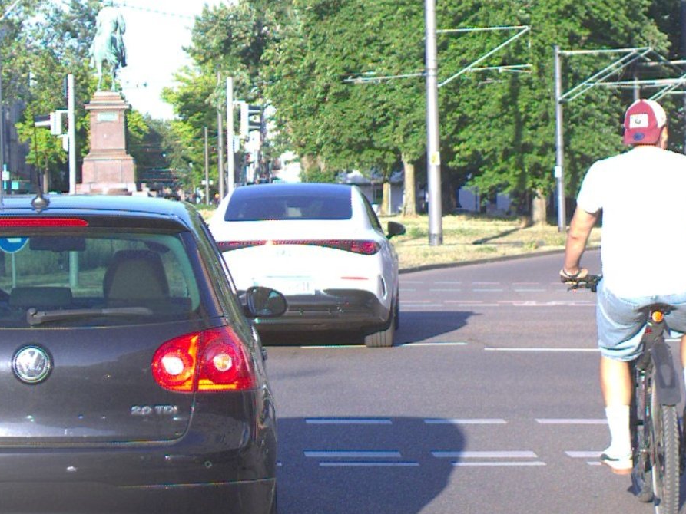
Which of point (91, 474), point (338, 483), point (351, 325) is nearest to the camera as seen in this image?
point (91, 474)

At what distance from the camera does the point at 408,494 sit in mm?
12758

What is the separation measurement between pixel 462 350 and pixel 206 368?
13.6 m

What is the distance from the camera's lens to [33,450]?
862 centimetres

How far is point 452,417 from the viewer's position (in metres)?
16.5

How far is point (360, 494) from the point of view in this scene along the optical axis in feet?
41.8

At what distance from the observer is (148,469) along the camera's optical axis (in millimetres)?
8684

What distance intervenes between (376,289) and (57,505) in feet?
44.1

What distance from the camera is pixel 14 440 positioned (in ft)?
28.4

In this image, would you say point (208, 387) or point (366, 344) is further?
point (366, 344)

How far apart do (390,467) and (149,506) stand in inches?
201

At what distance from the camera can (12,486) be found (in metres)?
8.52

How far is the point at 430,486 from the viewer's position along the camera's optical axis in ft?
42.8

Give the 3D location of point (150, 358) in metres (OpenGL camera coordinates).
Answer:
(-0.64, -0.34, -8.75)

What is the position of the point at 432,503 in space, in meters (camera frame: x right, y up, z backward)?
(0.42, -1.15, -12.39)

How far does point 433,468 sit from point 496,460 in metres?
0.53

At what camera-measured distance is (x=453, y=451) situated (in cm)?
1459

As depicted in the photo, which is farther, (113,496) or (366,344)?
(366,344)

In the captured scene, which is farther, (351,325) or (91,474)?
(351,325)

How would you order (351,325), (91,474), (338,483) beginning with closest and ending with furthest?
1. (91,474)
2. (338,483)
3. (351,325)

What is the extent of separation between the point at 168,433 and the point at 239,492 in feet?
1.02

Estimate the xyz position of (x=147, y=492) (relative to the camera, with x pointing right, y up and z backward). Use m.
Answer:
(-0.65, -0.78, -8.73)

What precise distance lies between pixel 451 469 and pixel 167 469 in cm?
512
